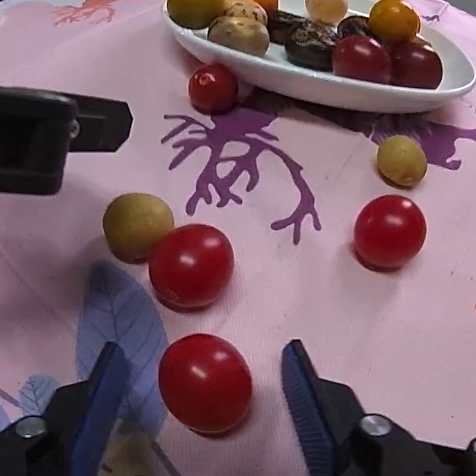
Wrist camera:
### A robot must reject the incorrect claim about distance to the camera. Which does it reject: the red tomato at (204, 382) is nearer or the small yellow fruit at (400, 161) is nearer?
the small yellow fruit is nearer

### Which sits closer to the frame's left border: the red tomato at (204, 382) or the small yellow fruit at (400, 161)?
the red tomato

### To move the view from the small yellow fruit at (400, 161) over to the red tomato at (204, 382), should the camera pan right or left?
left

### Using clock directions with 12 straight ahead, is the white plate at (345, 86) nearer 9 o'clock or 3 o'clock for someone behind the camera facing the same way?
3 o'clock

